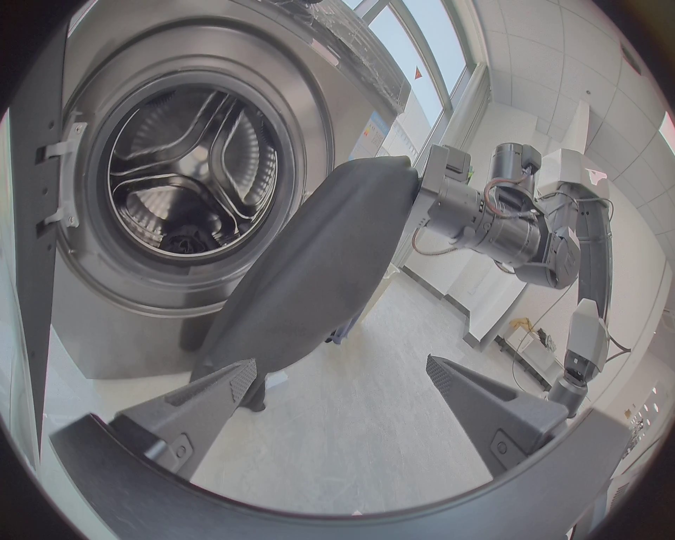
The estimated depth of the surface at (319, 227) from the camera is 15.2 centimetres.
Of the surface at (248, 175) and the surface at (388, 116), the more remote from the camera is the surface at (248, 175).
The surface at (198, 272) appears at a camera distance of 27.9 centimetres.
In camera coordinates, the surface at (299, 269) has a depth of 15.3 centimetres.
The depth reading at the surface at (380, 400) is 55.6 centimetres.
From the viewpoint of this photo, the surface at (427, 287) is 230.7 centimetres away.
